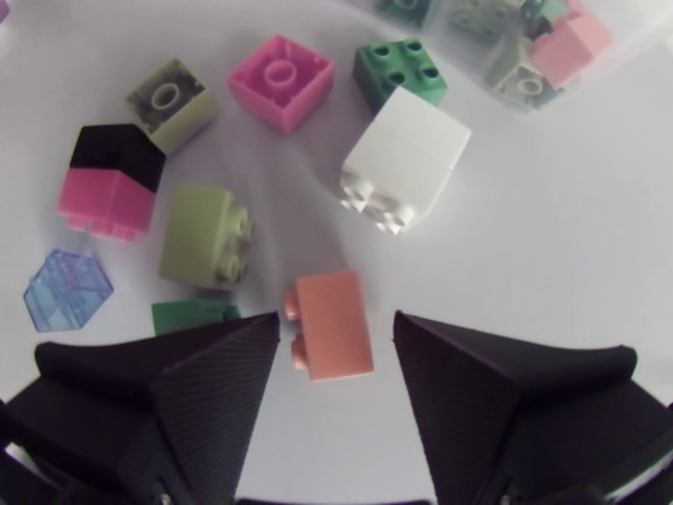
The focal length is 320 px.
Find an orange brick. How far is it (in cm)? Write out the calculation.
Location: (332, 344)
Edges: (320, 275), (335, 378)
Size in pixels = √((335 - 320)² + (378 - 275)²) = 104 px
Actual size ≈ 3.2 cm
Depth = focal length × actual size / size in pixels = 320 × 3.2 / 104 = 9.8 cm
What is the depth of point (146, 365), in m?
0.049
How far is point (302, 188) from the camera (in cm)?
12.8
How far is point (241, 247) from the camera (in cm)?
11.0
